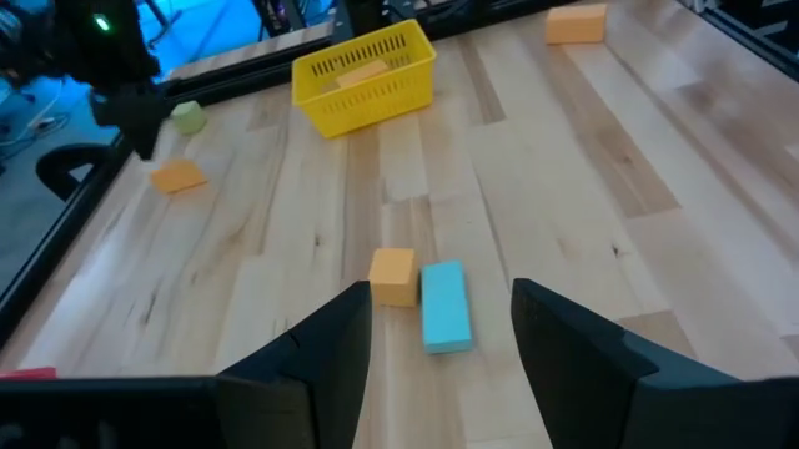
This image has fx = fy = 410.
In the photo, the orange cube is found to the left of the gripper.
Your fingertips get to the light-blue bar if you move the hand 0.7 inches right, 3.2 inches down and 5.2 inches forward.
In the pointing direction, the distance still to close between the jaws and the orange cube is 5.8 inches.
